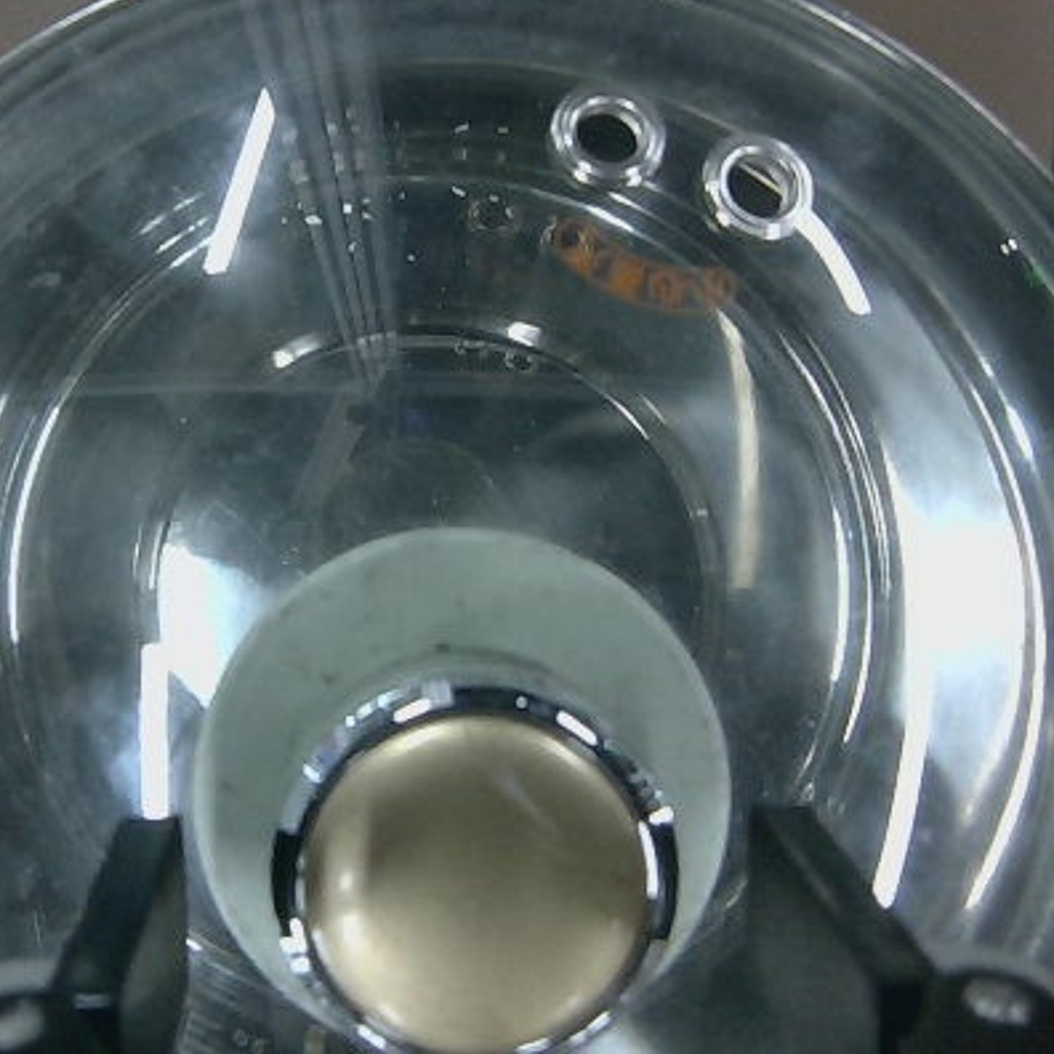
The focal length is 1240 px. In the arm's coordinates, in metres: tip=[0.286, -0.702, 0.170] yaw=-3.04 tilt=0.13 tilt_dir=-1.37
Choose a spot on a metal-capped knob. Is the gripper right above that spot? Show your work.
Metal-capped knob: pixel (477, 871)
Where the gripper would land: (461, 860)
Gap right in the image ≈ 0.000 m
Gap up in the image ≈ 0.009 m
Image right, in the arm's axes = (cos(yaw), sin(yaw)) = (cos(-3.04), sin(-3.04)) = (-0.995, -0.101)
Image up, in the arm's axes = (-sin(yaw), cos(yaw)) = (0.101, -0.995)
Move = gap right * image right + gap up * image up = 0.000 * (-0.995, -0.101) + 0.009 * (0.101, -0.995) = (0.001, -0.009) m
Goal = tip + move = (0.286, -0.702) + (0.001, -0.009) = (0.287, -0.711) m
Distance to move = sqrt(0.001^2 + (-0.009)^2) = 0.009 m
Lined up (within 0.02 m)? 0.009 < 0.02, so yes
